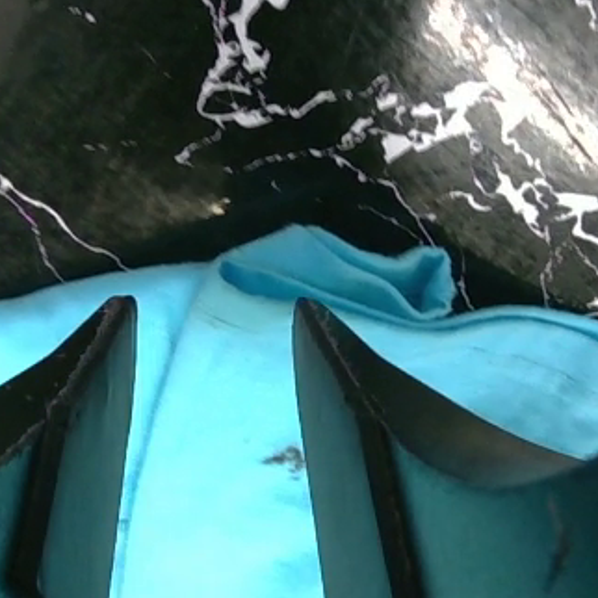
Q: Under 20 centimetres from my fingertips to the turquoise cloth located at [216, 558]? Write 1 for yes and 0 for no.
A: 1
